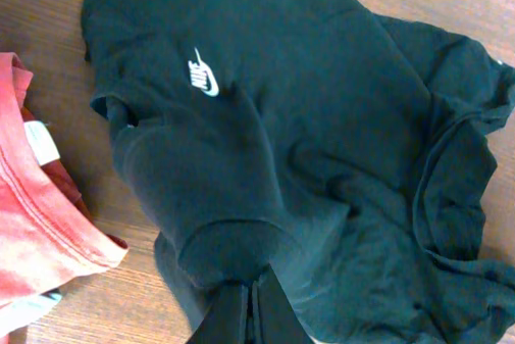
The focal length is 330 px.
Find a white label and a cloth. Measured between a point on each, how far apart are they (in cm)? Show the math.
White label: at (41, 141), depth: about 22.0 cm
Cloth: at (301, 109), depth: about 33.5 cm
Offset across the image: about 19.4 cm
Depth offset = 33.5 - 22.0 = 11.5 cm
Straight-line distance = sqrt(offset across the image^2 + depth offset^2) = sqrt(19.4^2 + 11.5^2) = 22.6 cm
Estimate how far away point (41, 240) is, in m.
0.203
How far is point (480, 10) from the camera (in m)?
0.407
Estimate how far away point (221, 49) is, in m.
0.325
